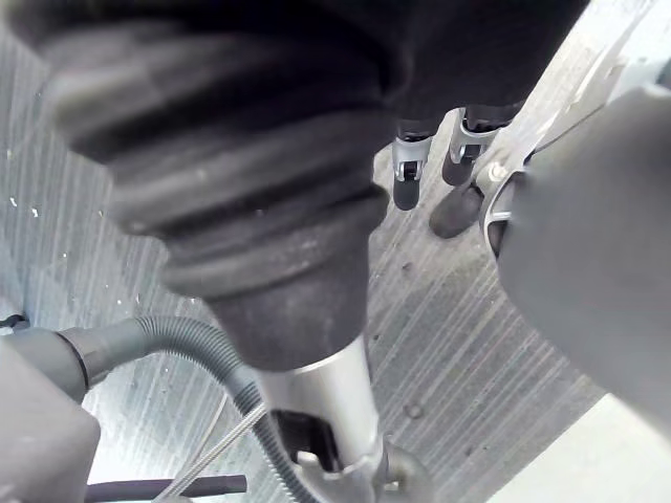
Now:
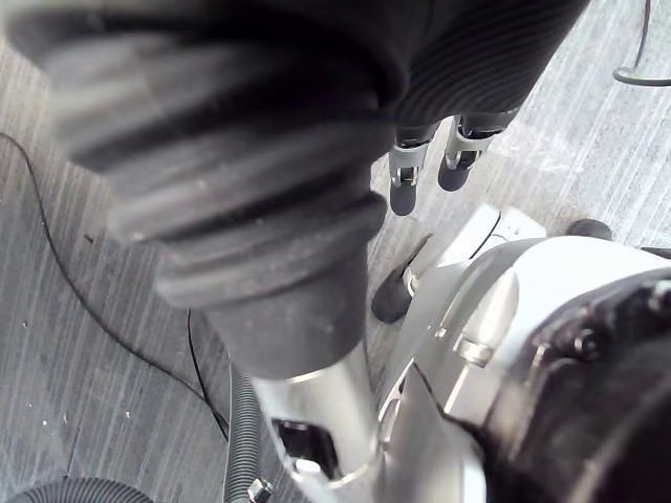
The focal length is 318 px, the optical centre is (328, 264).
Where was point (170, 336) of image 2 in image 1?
hidden
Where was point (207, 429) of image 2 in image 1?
hidden
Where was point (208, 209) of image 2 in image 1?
moved
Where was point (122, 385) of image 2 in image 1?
hidden
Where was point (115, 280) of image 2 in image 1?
hidden
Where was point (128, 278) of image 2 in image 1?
hidden
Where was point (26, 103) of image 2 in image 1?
out of view
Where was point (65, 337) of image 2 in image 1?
hidden
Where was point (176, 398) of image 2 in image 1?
hidden
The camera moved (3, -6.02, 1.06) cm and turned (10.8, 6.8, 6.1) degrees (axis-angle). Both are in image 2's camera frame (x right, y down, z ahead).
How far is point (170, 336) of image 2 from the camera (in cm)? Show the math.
Same point in image 1: hidden, so can't triangulate
Estimated depth ~ 73.5 cm
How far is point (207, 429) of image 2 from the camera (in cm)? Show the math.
Same point in image 1: hidden, so can't triangulate
Estimated depth ~ 75.7 cm
